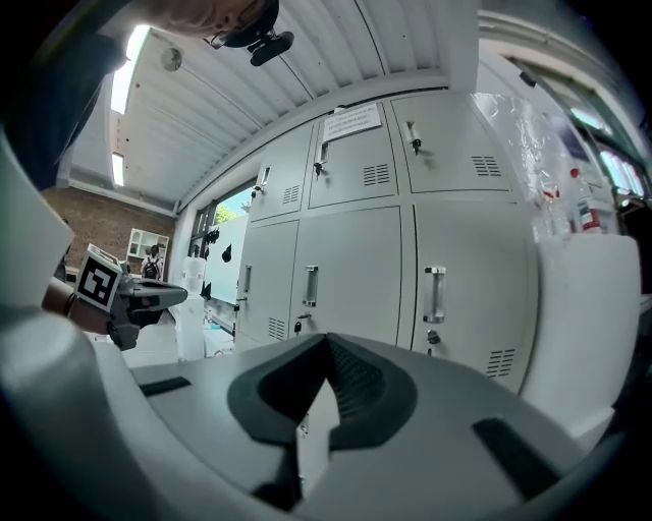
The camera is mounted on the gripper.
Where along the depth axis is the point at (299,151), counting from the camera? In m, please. Its depth is about 0.532m.
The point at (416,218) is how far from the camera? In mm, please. Estimated at 306mm.
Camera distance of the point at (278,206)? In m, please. Maybe 0.524m.
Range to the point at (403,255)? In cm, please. The depth is 30.8cm.
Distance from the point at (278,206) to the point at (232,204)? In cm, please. 247.2cm
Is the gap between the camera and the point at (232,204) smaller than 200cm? no
